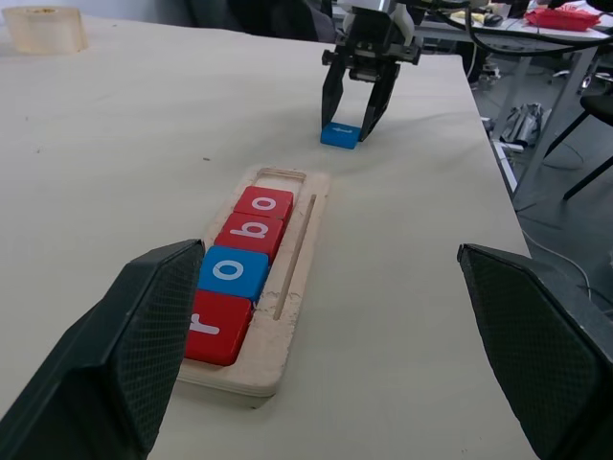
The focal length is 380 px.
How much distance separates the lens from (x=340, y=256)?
0.20 metres

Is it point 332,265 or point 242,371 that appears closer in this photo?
point 242,371

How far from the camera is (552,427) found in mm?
67

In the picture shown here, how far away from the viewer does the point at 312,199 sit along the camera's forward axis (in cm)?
23.3

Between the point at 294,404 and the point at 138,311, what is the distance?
0.287ft

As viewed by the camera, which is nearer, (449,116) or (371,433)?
(371,433)

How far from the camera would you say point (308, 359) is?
148mm

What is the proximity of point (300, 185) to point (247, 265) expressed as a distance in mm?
94

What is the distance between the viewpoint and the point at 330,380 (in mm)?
141

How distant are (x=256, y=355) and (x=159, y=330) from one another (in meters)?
0.07

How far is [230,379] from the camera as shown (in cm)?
12.9

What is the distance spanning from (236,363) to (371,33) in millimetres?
266

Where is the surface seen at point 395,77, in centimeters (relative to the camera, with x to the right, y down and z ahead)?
(7.6, -13.4, 32.4)

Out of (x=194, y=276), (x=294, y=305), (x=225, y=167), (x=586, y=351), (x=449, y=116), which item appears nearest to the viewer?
(x=586, y=351)

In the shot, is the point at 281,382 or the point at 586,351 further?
the point at 281,382

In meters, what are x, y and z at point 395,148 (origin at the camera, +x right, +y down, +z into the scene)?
(0.073, -0.070, 0.315)

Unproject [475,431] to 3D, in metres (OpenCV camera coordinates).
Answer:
(0.052, 0.062, 0.116)

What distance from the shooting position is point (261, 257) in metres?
0.17

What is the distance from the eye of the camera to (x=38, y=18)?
1.561 feet

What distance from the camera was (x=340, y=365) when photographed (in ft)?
0.48

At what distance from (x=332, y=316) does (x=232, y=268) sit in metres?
0.05

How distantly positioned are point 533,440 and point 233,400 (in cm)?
9.2

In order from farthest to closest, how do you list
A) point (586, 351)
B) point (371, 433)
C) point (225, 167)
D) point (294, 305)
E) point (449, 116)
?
point (449, 116), point (225, 167), point (294, 305), point (371, 433), point (586, 351)
